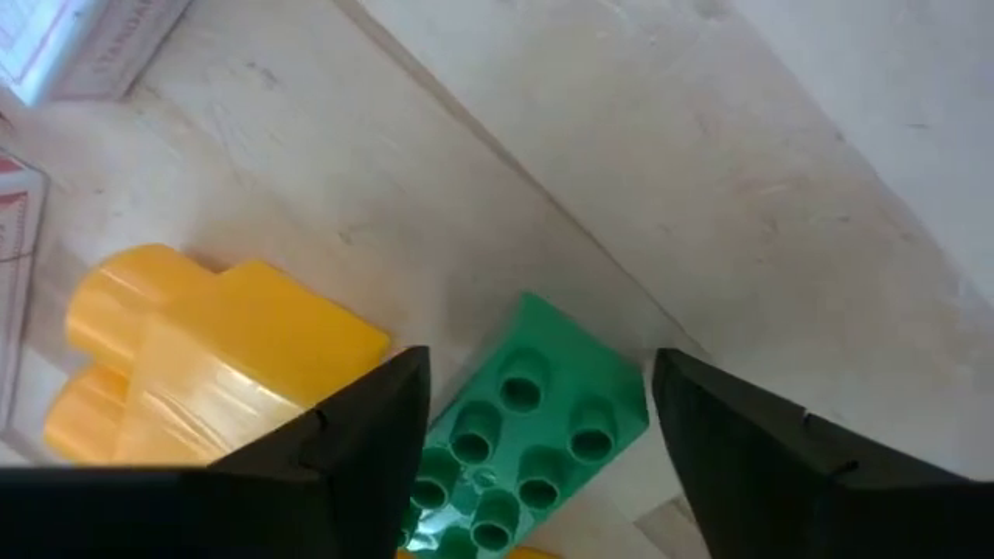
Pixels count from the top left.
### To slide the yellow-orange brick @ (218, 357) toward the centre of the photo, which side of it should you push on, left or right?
Left

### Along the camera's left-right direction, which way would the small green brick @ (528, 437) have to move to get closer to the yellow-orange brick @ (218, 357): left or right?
Left

